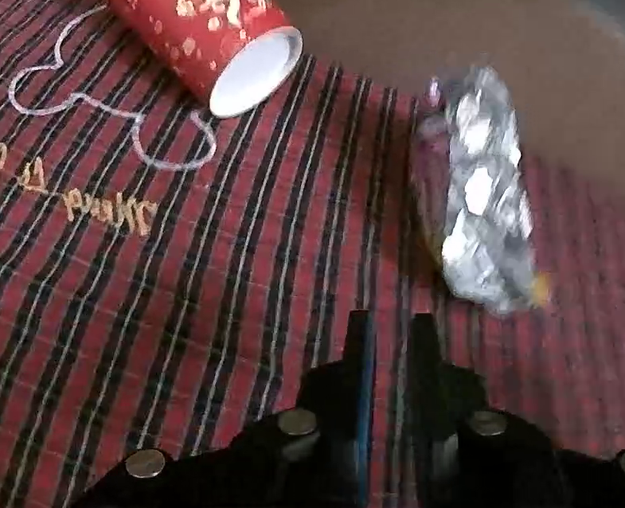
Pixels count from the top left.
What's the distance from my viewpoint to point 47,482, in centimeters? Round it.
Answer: 13
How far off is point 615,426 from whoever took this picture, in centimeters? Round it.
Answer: 19
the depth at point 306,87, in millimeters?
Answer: 249
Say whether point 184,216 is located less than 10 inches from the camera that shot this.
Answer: yep
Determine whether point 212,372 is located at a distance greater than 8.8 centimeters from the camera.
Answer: yep
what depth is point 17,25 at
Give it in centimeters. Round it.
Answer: 21
